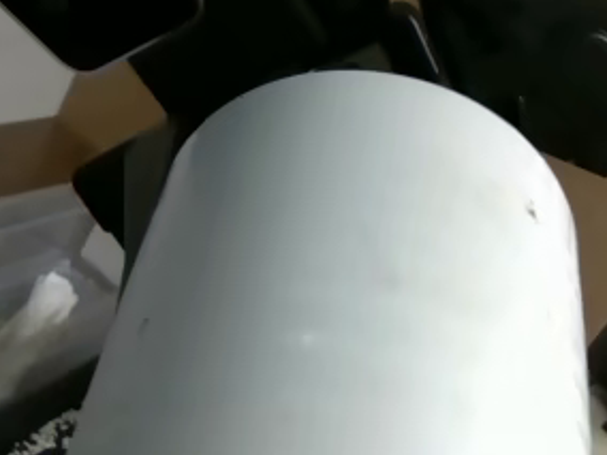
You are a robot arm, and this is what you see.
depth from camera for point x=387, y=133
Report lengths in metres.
Roughly 0.092 metres.
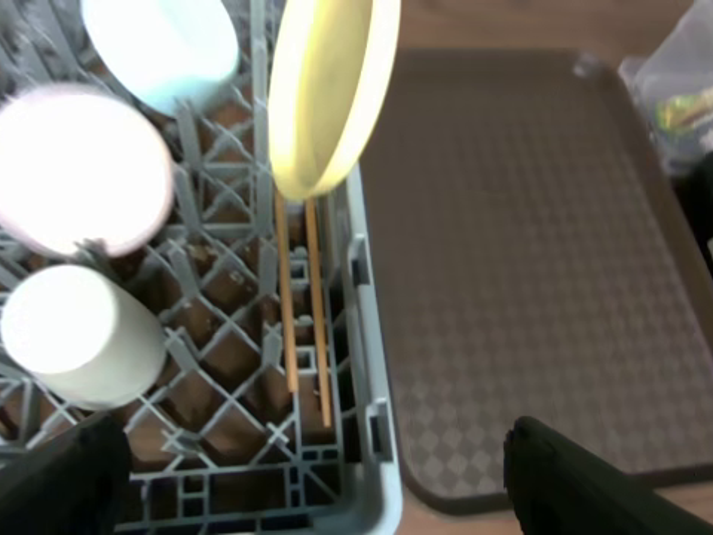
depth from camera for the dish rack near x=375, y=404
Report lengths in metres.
Roughly 0.260 metres.
